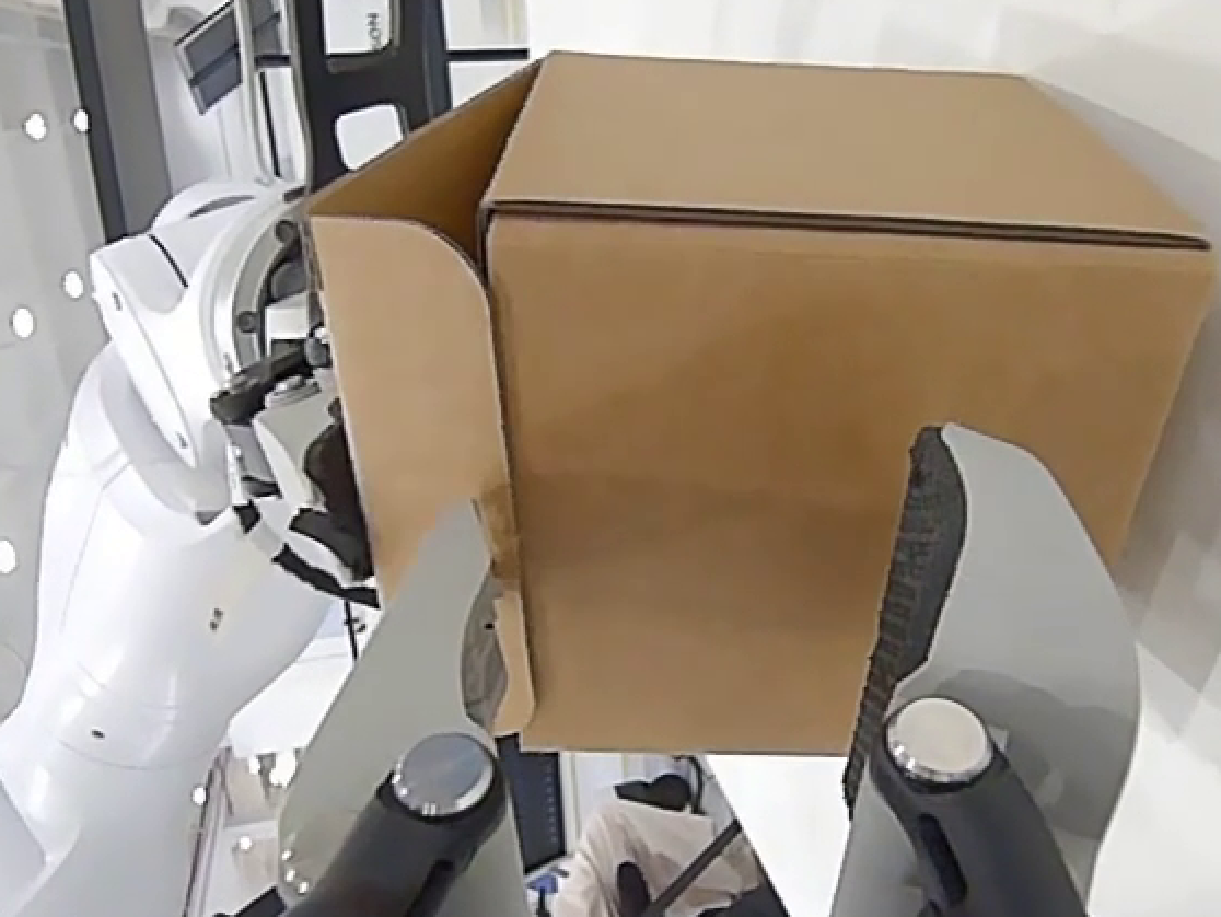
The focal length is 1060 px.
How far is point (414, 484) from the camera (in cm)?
12.9
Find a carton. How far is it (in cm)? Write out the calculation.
Pixel: (773, 430)
Endpoints: (343, 395), (1170, 420)
Apparent size = sqrt((1170 - 343)^2 + (420 - 395)^2) = 827 px
Actual size: about 9.9 cm
Depth = focal length * actual size / apparent size = 1060 * 9.9 / 827 = 12.7 cm
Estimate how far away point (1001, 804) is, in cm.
8.0
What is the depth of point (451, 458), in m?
0.13
